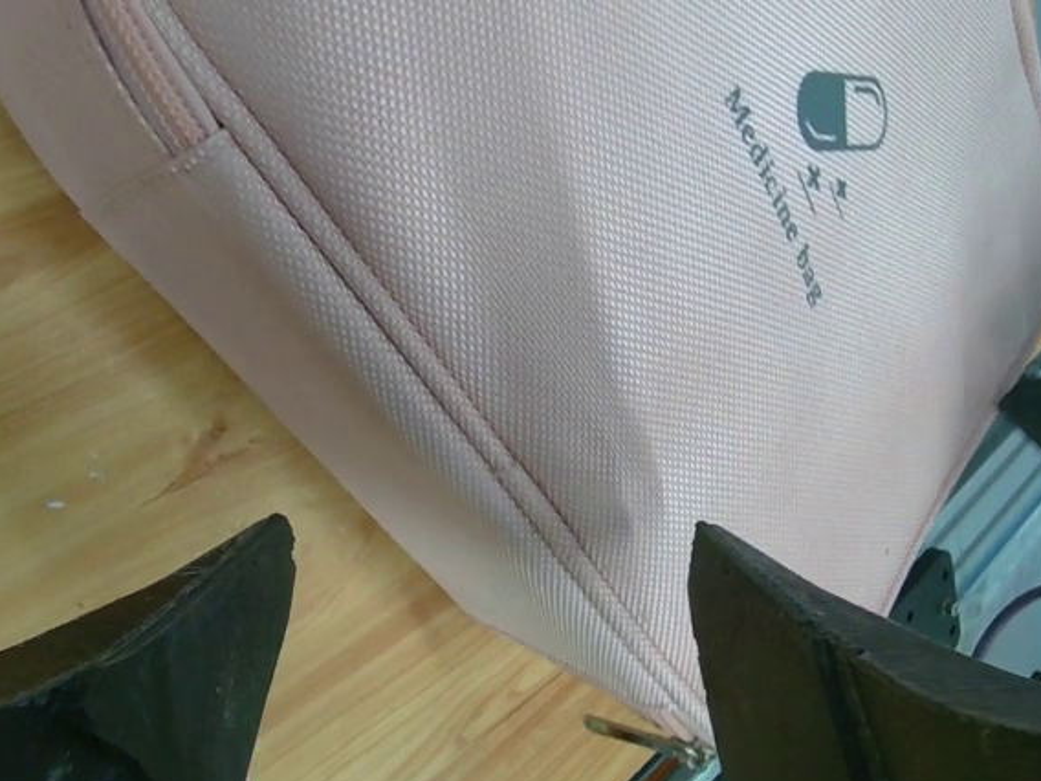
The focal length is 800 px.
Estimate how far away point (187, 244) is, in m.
0.137
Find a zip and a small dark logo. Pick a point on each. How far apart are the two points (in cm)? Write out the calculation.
Zip: at (147, 68), depth ≈ 11.0 cm
Small dark logo: at (843, 118), depth ≈ 17.9 cm
Offset in the image plane ≈ 13.0 cm
Depth offset = 17.9 - 11.0 = 6.9 cm
Total distance = √(offset in the image plane² + depth offset²) = √(13.0² + 6.9²) = 14.7 cm
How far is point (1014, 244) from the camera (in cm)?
24.2
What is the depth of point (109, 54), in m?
0.113
